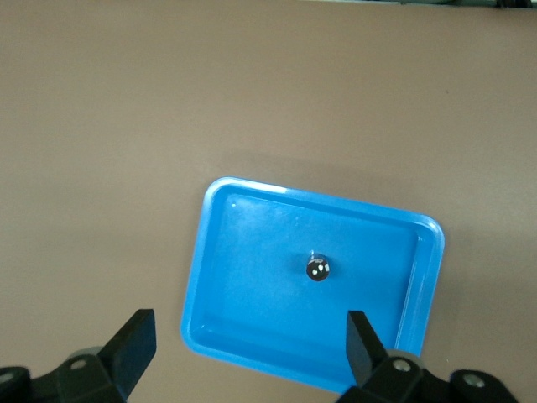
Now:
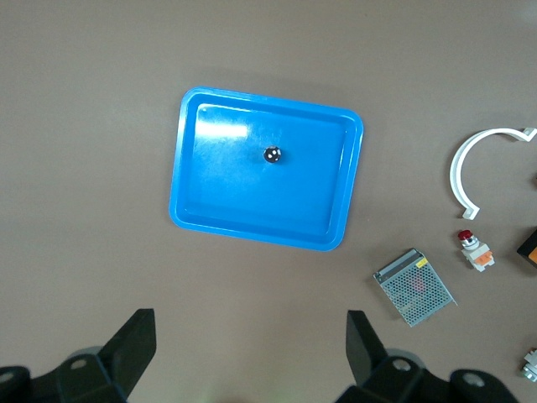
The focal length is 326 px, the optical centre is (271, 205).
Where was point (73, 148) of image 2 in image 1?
[76, 237]
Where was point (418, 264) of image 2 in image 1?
out of view
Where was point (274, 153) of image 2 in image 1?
[321, 268]
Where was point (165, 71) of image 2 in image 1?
[190, 153]
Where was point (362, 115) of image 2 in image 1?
[441, 220]
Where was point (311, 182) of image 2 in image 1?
[368, 304]
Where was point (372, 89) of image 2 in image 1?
[456, 186]
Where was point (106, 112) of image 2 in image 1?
[117, 197]
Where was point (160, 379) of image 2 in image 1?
out of view
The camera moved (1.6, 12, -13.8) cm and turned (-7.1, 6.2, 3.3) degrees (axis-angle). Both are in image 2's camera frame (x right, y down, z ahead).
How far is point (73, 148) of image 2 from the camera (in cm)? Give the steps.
In image 1: (76, 237)
Lens distortion: small
Without the rotation = (76, 237) rotated by (7.1, -6.2, -3.3) degrees = (27, 210)
Shift in y = 210 - 148 = 62 px
Pixels from centre = 210 - 205 = 5 px
Depth = (focal length * move down - pixels from centre * move ahead) / shift = (326 * 12 - 5 * (-13.8)) / 62 = (3912 - (-69)) / 62 = 3981 / 62 = 64.2 cm
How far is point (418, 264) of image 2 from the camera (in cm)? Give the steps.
In image 1: out of view, so can't triangulate
Depth by eye ≈ 61.3 cm
